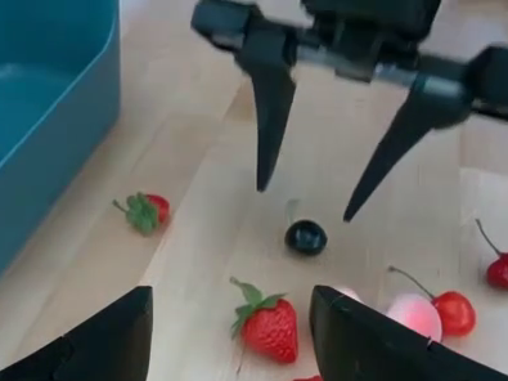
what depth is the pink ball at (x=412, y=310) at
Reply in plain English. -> Maybe 21.4 centimetres.
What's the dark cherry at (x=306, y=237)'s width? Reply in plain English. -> Probably around 2.4 centimetres.
